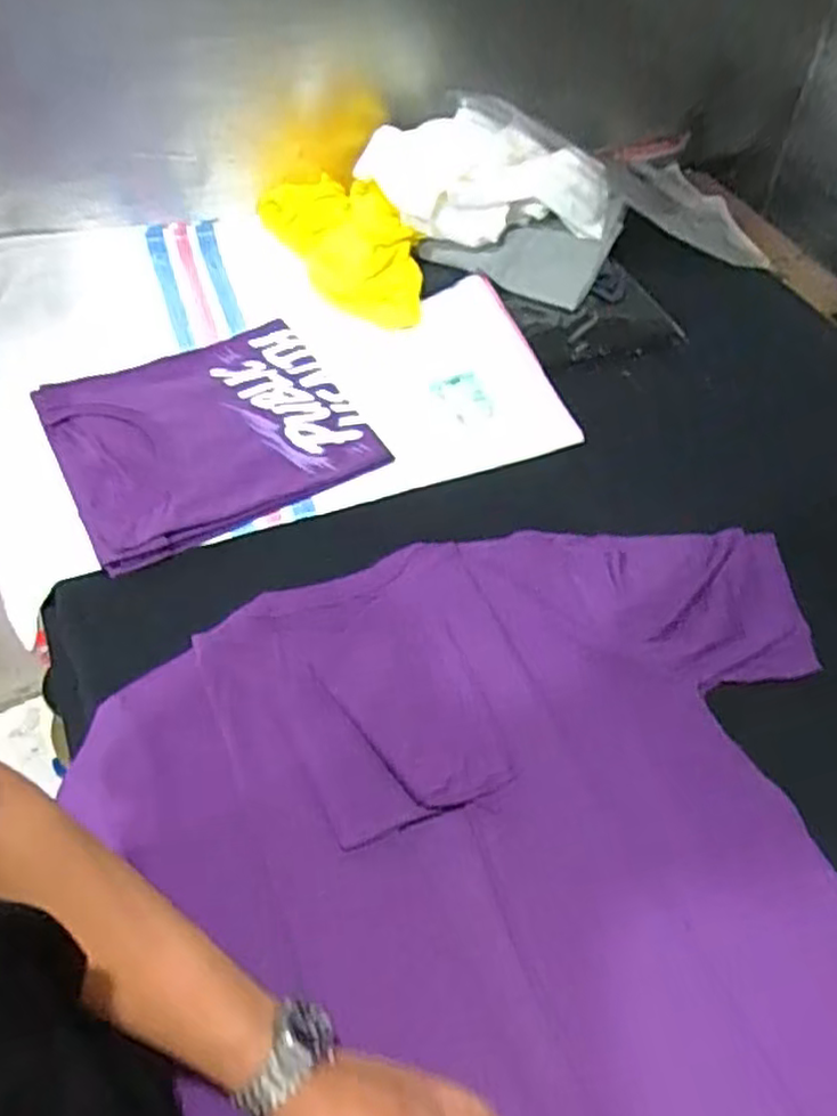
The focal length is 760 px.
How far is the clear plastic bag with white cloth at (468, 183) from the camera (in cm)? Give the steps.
Endpoints: (356, 180), (602, 163)
Physical span ≈ 32.5 cm
Span in pixels = sqrt((602 - 356)^2 + (180 - 163)^2) = 247 px
Depth = focal length * physical span / span in pixels = 760 * 32.5 / 247 = 100.0 cm
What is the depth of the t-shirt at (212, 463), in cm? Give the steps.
Endpoints: (69, 493), (337, 384)
Physical span ≈ 33.1 cm
Span in pixels = sqrt((337 - 69)^2 + (493 - 384)^2) = 289 px
Depth = focal length * physical span / span in pixels = 760 * 33.1 / 289 = 87.0 cm
